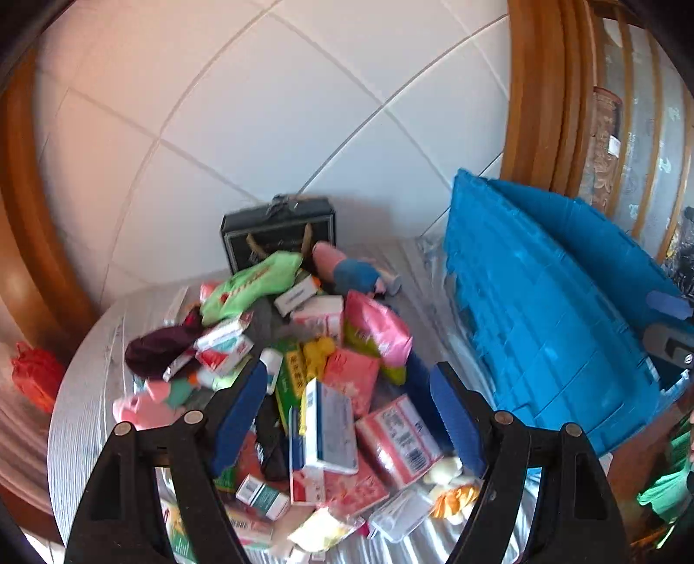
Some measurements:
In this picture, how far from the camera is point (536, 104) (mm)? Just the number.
518
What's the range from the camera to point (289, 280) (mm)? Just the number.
418
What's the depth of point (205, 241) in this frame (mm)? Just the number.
657
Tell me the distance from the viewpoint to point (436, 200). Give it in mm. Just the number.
791
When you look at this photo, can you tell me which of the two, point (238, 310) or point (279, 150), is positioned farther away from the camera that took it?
point (279, 150)
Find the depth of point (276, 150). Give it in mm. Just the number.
574
